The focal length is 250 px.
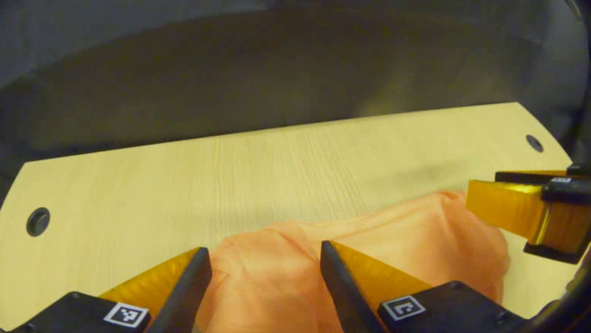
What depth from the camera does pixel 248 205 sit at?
0.26 m

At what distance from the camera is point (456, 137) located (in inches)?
12.63

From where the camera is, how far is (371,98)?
0.31 m

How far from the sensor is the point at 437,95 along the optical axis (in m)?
0.33

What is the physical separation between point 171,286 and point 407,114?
37.8cm

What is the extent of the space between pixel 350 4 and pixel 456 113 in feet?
0.95

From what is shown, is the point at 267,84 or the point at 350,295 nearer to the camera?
the point at 350,295

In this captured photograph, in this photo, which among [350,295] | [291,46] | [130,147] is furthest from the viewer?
[130,147]

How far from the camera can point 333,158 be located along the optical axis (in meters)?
0.30

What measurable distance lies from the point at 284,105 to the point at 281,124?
0.04m

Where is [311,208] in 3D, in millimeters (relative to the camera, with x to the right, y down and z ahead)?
(18, 51, 261)

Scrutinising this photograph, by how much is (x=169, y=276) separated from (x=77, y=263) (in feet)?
0.80

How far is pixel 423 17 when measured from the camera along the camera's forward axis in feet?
0.69

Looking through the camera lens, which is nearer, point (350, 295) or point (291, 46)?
point (350, 295)

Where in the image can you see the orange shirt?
(268, 300)

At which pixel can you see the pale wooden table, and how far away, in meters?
(140, 200), 0.260 meters

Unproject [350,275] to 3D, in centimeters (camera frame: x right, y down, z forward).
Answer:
(3.0, 6.4, 11.4)

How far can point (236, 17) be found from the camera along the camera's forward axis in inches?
7.45

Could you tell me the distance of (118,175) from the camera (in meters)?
0.28
